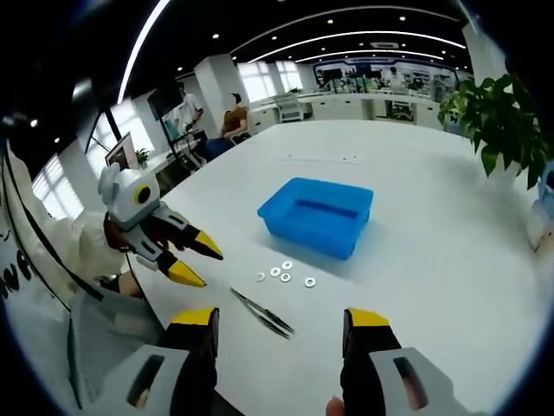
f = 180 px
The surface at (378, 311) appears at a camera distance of 0.18 m.
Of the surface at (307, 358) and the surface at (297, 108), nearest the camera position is the surface at (307, 358).
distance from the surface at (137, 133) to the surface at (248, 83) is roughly 3.06 m
